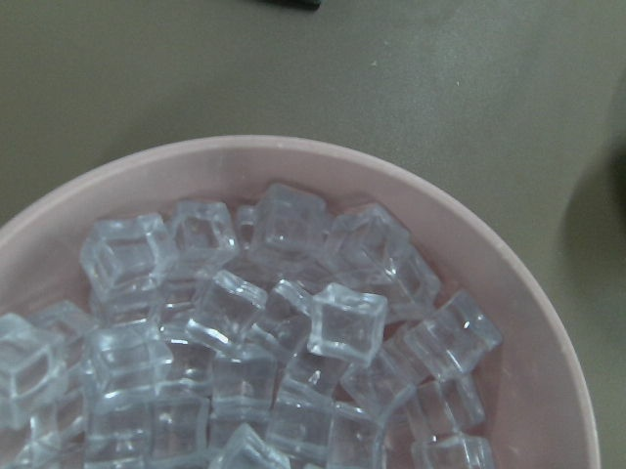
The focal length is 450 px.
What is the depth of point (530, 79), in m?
0.25
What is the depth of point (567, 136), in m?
0.25
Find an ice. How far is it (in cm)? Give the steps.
Pixel: (346, 317)
Opposite edges: (311, 314), (383, 333)
Size in pixels = √((383 − 311)² + (333 − 314)²) = 74 px
True size ≈ 2.6 cm
Distance = focal length × true size / size in pixels = 450 × 2.6 / 74 = 15.8 cm
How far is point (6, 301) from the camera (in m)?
0.14
